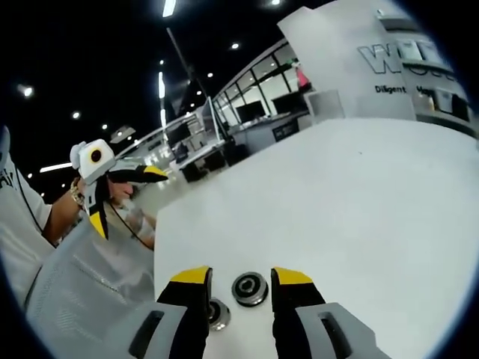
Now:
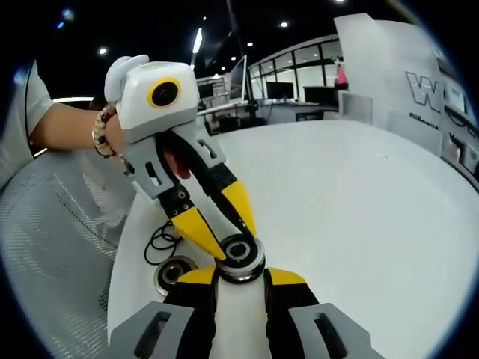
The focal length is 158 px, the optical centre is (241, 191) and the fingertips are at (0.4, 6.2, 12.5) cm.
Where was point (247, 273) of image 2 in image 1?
[257, 297]
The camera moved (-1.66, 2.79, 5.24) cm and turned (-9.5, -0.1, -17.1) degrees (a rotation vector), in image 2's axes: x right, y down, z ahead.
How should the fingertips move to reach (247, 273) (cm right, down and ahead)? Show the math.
Match in image 1: (257, 297)
Lens distortion: too large to triangulate
Depth by eye ≈ 10.9 cm
Right of the camera ≈ 0.4 cm
Down from the camera ≈ 6.2 cm
From the fingertips = (right, down, depth) − fingertips = (0.4, 6.2, 10.9) − (0.4, 6.2, 12.5) = (0.0, 0.0, -1.6) cm
Would closing now pinch that exact spot? yes
